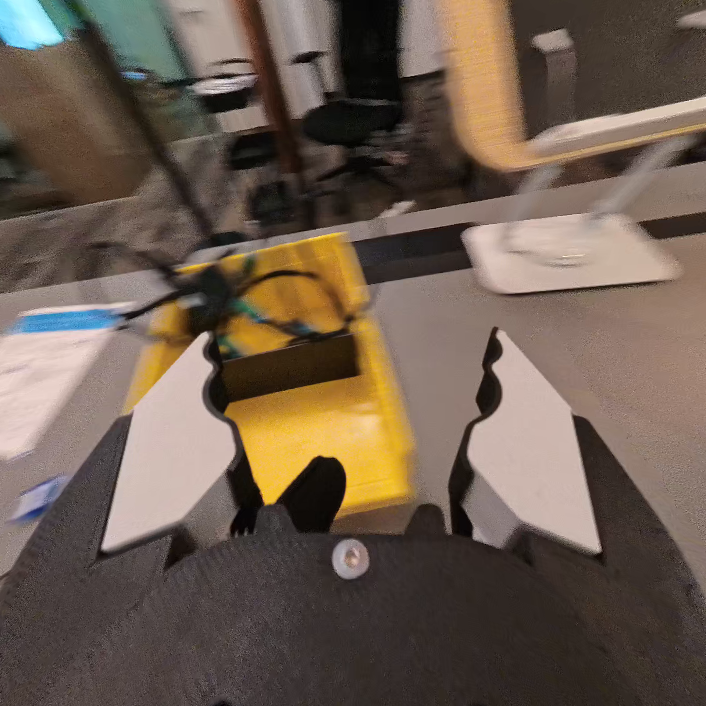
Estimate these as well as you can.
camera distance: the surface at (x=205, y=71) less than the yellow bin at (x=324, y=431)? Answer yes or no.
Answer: No
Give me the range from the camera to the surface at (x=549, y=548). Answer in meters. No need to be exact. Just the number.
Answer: 0.05
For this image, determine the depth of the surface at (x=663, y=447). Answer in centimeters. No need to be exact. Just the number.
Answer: 26
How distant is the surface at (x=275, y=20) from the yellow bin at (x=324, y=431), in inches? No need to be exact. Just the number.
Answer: 156
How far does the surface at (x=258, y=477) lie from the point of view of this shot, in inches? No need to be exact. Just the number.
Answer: 12
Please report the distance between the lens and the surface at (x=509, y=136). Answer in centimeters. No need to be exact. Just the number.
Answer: 28
